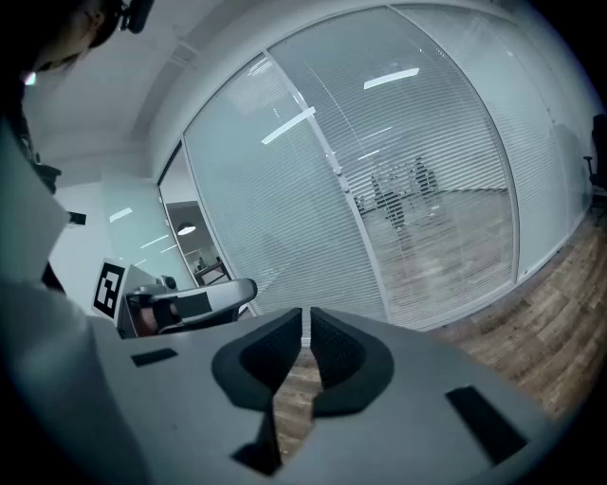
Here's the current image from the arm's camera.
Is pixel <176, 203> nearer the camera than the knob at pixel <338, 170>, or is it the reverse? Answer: The knob at pixel <338, 170>.
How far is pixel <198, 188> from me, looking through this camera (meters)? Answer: 1.119 meters.
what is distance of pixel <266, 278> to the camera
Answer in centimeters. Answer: 111.5 centimeters.
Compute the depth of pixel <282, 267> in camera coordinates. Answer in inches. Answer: 40.6 inches.
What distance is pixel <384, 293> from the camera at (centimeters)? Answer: 80.9 centimeters.
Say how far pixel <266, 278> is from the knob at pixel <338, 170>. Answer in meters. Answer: 0.936 meters.
